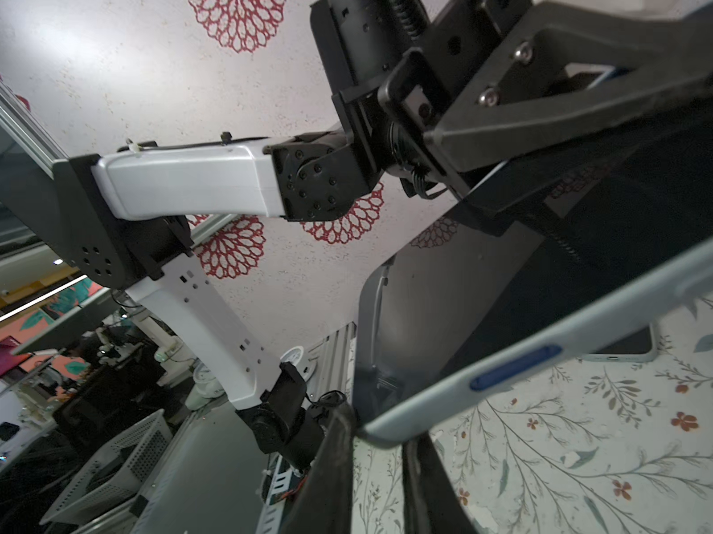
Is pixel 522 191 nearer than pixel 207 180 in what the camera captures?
Yes

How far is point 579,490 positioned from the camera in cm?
25.3

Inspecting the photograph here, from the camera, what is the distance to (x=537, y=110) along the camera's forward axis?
0.092 metres

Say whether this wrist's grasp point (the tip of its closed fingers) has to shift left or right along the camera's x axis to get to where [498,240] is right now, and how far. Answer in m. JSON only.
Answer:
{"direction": "right", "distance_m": 0.038}

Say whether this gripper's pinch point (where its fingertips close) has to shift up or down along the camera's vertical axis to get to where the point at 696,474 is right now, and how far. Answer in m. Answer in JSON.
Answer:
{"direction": "down", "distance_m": 0.103}

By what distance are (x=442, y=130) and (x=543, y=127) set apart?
38mm

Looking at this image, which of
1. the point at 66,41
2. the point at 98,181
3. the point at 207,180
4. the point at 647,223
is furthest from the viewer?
the point at 66,41

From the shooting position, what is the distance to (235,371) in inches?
14.98

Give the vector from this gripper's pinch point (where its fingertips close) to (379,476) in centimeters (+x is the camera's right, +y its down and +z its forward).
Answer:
(2.3, 20.4, 29.4)

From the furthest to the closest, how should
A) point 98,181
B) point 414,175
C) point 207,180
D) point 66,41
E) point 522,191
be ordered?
point 66,41, point 98,181, point 207,180, point 414,175, point 522,191

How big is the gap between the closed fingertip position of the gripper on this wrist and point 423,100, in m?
0.125

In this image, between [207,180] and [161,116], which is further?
[161,116]

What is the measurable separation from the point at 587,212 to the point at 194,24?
0.710 metres

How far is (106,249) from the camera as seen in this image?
29.8 cm

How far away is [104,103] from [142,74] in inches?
3.90

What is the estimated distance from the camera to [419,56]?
0.120 meters

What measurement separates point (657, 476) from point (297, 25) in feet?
2.416

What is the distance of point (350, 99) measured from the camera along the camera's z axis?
193mm

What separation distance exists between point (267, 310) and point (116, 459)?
39.99 inches

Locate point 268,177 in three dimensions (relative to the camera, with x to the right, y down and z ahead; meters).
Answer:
(-0.066, -0.064, 0.233)

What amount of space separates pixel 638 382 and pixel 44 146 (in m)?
1.024

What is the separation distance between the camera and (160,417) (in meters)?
1.219

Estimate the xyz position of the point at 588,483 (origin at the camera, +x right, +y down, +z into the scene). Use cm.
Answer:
(20.6, 18.0, 25.3)

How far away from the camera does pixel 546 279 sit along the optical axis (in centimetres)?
7.1

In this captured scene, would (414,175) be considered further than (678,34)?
Yes

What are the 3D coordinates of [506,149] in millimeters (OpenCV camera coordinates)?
(56, -41, 106)

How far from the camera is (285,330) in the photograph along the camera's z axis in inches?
31.37
